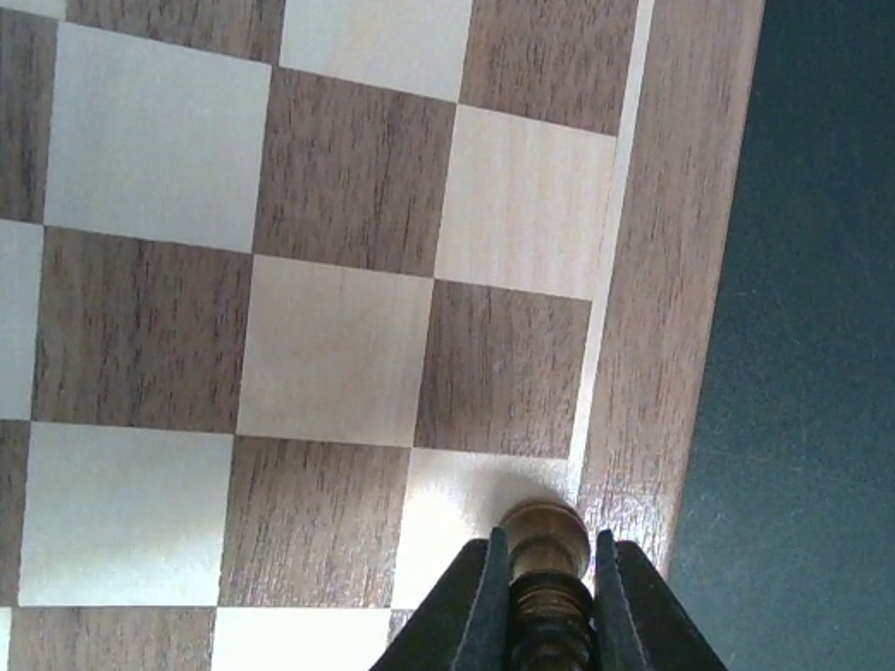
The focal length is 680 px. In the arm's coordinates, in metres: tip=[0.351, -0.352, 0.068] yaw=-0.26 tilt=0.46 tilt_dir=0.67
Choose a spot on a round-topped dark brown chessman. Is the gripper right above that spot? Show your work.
Round-topped dark brown chessman: pixel (549, 639)
Where the gripper would land: (554, 574)
Offset right in the image: about -0.004 m
Offset up in the image: about -0.003 m
Image right, in the arm's axes = (cos(yaw), sin(yaw)) = (cos(-0.26), sin(-0.26)) = (0.966, -0.257)
Image up, in the arm's axes = (-sin(yaw), cos(yaw)) = (0.257, 0.966)
Move = offset right * image right + offset up * image up = -0.004 * (0.966, -0.257) + (-0.003) * (0.257, 0.966) = (-0.005, -0.002) m
New position = tip + move = (0.351, -0.352) + (-0.005, -0.002) = (0.346, -0.354) m
Distance to move = sqrt((-0.005)^2 + (-0.002)^2) = 0.005 m
Lined up (within 0.02 m)? 0.005 < 0.02, so yes
